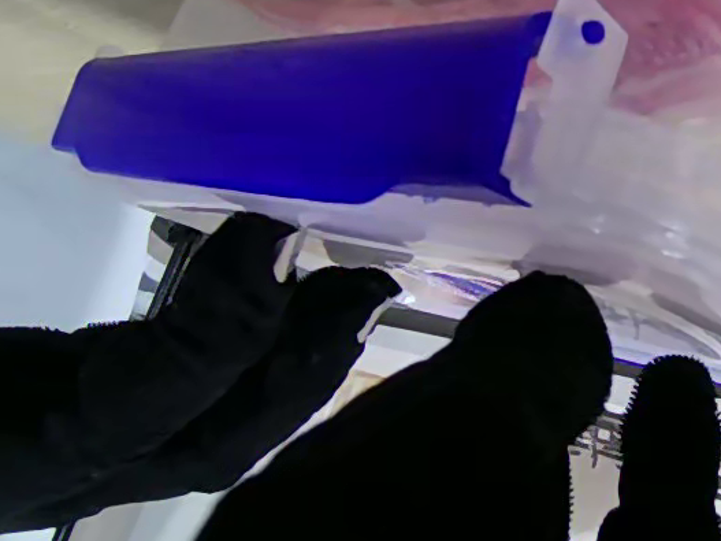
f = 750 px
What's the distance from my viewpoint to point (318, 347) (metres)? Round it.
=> 0.20 m
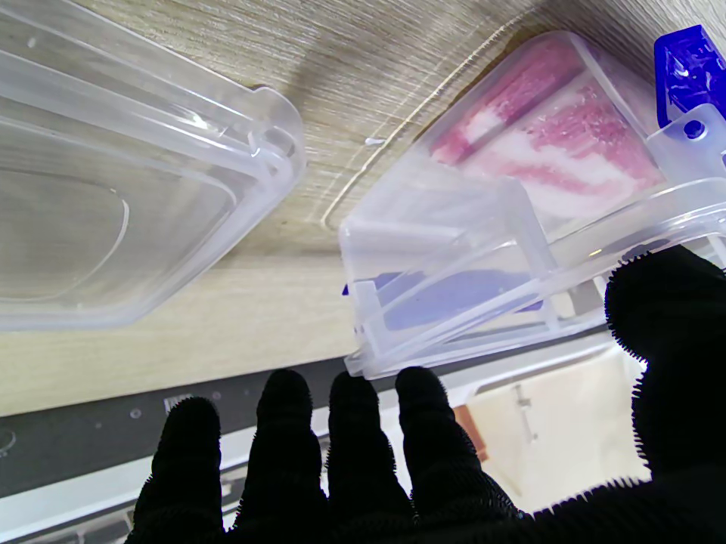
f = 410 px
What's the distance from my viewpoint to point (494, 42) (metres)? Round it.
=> 0.11 m
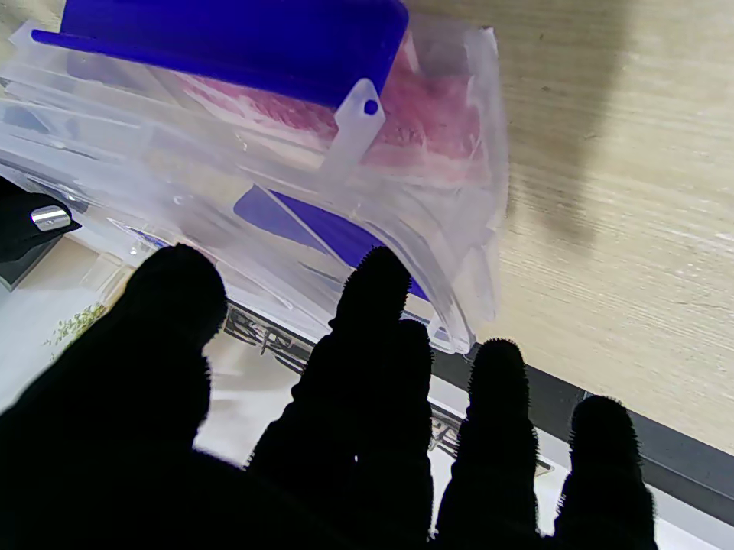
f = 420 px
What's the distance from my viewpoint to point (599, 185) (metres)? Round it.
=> 0.16 m
